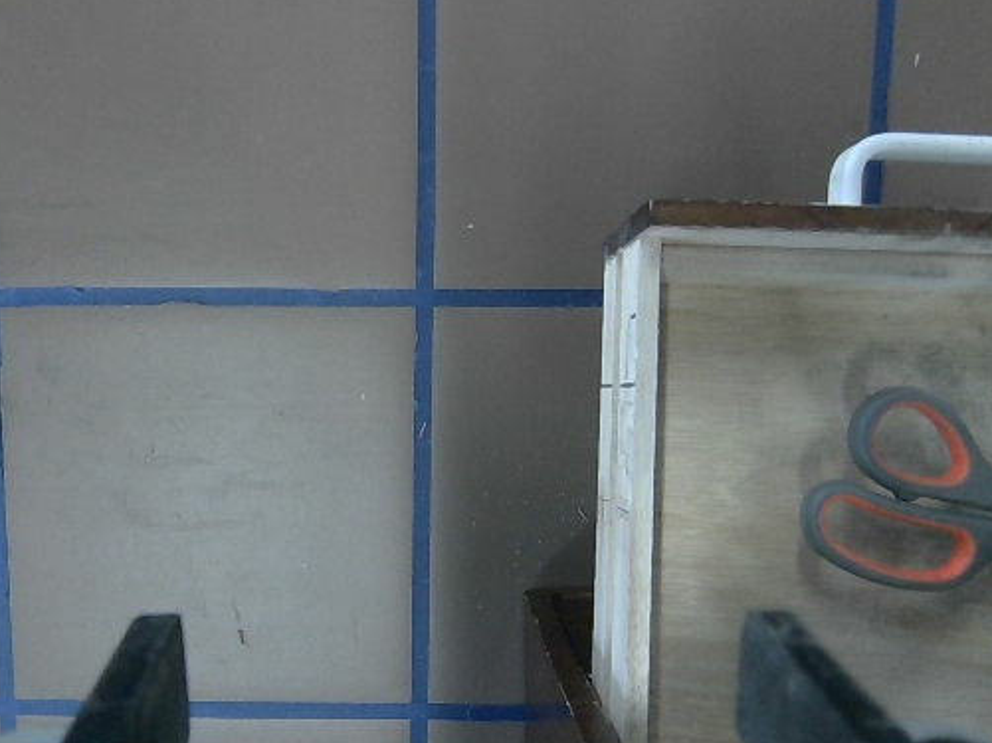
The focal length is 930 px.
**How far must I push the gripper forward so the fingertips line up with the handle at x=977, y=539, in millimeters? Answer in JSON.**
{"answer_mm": 227}

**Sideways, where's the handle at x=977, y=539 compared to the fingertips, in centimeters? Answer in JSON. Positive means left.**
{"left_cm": -22.9}

